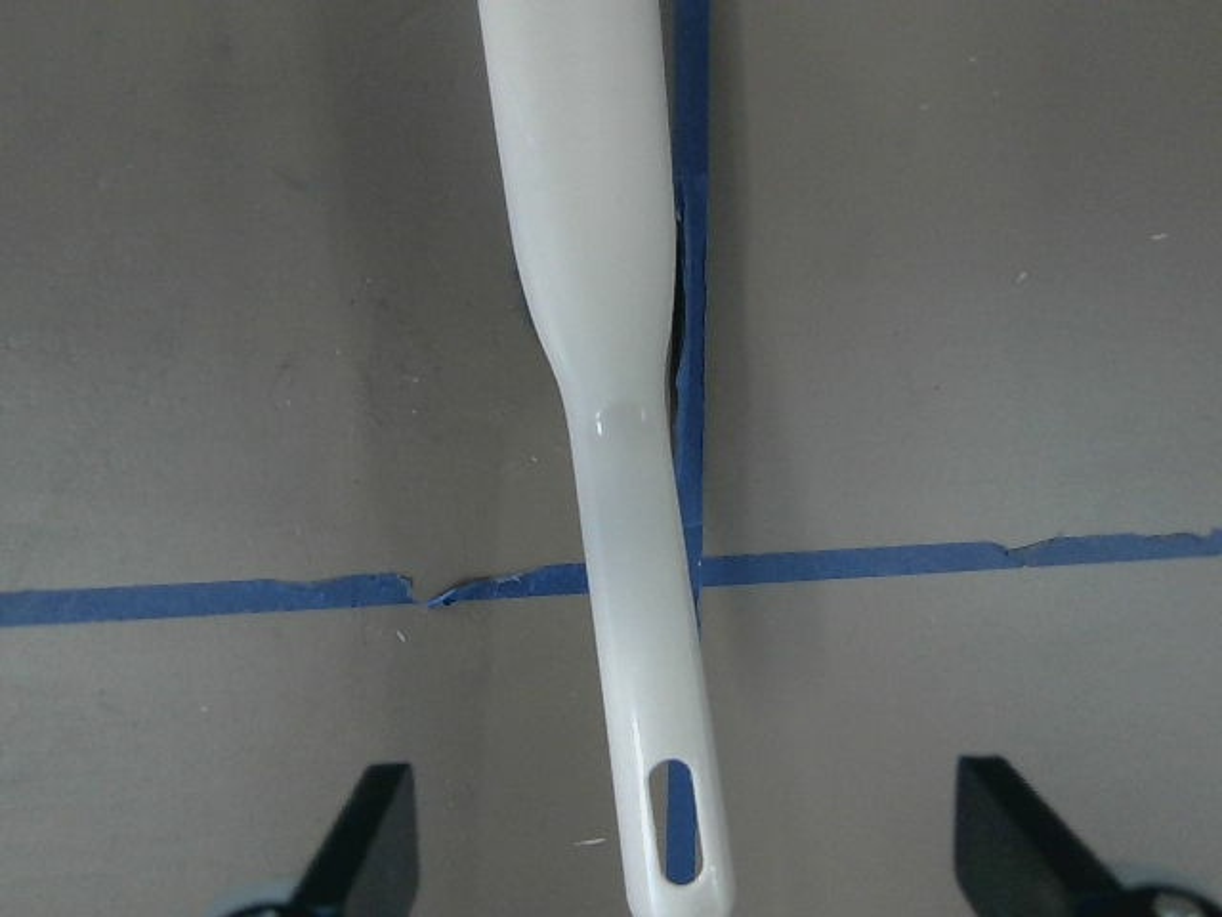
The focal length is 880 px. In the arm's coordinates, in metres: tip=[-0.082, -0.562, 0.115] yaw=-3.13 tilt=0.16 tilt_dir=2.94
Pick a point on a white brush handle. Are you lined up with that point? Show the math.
White brush handle: at (575, 65)
Where the gripper would land: (640, 697)
Gap right in the picture ≈ -0.011 m
Gap up in the picture ≈ 0.138 m
Picture right, in the arm's axes = (cos(yaw), sin(yaw)) = (cos(-3.13), sin(-3.13)) = (-1.000, -0.012)
Picture up, in the arm's axes = (-sin(yaw), cos(yaw)) = (0.012, -1.000)
Move = gap right * picture right + gap up * picture up = -0.011 * (-1.000, -0.012) + 0.138 * (0.012, -1.000) = (0.013, -0.138) m
Target = tip + move = (-0.082, -0.562) + (0.013, -0.138) = (-0.069, -0.700) m
Length of the move = sqrt(0.013^2 + (-0.138)^2) = 0.139 m
Lined up (within 0.02 m)? 0.139 >= 0.02, so no
